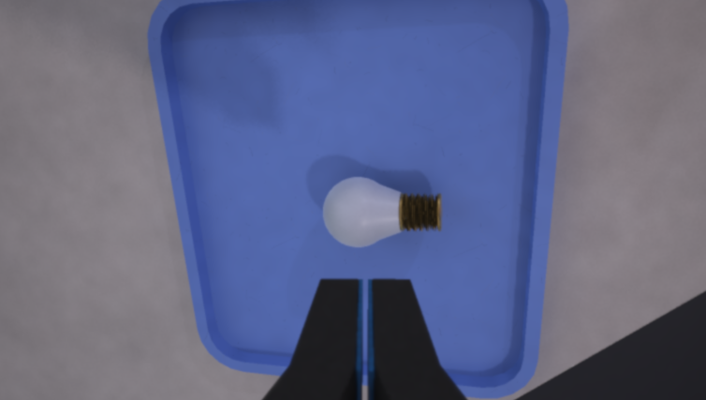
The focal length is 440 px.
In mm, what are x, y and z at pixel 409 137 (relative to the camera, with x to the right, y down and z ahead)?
(25, -28, 192)

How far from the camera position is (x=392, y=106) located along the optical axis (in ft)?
0.623

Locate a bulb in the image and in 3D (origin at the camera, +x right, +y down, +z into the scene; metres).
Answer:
[376,212], at (0.010, 0.005, 0.178)

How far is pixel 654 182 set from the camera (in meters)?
0.176

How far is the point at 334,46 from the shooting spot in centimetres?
18.9

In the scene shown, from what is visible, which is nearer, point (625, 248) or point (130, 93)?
point (625, 248)

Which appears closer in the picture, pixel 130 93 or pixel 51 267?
pixel 130 93

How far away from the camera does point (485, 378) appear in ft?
0.707

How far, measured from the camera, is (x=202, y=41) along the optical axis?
20.2 centimetres

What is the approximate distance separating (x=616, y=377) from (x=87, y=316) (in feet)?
3.296

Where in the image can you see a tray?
[382, 114]

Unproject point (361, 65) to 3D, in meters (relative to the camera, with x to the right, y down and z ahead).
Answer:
(0.004, -0.058, 0.188)

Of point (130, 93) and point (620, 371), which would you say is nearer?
point (130, 93)

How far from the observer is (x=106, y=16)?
21.3 centimetres

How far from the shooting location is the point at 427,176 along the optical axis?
0.640 ft

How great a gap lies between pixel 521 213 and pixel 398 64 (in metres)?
0.084

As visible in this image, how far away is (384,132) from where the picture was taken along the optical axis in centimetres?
19.4

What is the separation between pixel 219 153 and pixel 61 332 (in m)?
0.174

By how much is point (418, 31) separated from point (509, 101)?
0.048 m
